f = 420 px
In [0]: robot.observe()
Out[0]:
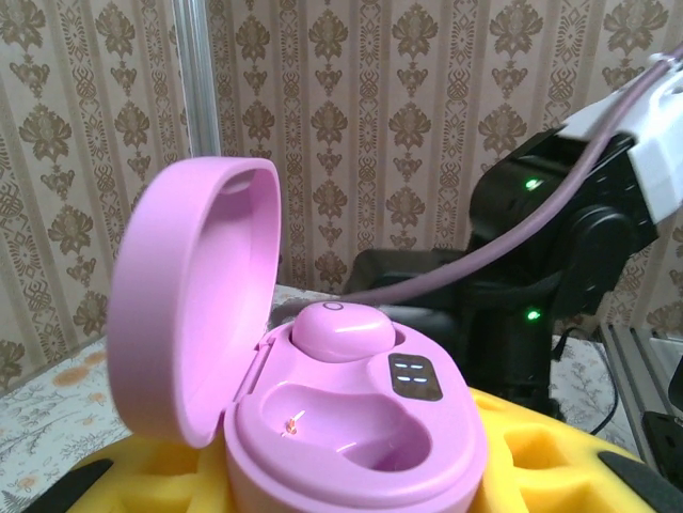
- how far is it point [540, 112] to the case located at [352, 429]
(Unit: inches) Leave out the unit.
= 25
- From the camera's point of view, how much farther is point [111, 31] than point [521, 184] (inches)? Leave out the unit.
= 16
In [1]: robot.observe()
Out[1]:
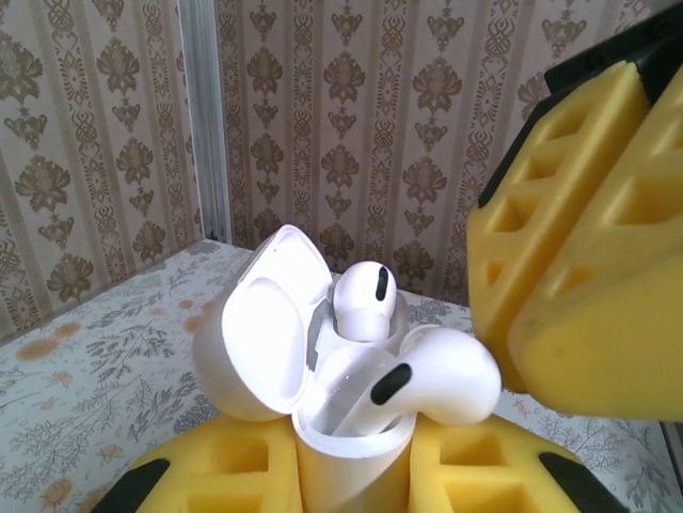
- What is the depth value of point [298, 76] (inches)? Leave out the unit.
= 26
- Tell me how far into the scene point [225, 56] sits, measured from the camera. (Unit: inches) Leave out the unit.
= 27
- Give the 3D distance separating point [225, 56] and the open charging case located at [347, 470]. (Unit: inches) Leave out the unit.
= 30
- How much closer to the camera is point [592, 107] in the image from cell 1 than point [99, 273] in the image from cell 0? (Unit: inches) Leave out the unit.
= 22
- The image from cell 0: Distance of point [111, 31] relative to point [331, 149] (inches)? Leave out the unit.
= 15
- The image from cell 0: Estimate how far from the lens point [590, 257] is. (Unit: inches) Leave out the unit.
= 8
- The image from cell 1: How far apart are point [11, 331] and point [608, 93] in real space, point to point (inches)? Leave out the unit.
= 26
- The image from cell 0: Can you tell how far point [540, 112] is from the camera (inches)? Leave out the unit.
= 23
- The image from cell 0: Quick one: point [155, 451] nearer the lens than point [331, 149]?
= yes
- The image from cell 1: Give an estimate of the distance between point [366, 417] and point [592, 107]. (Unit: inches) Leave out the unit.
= 3
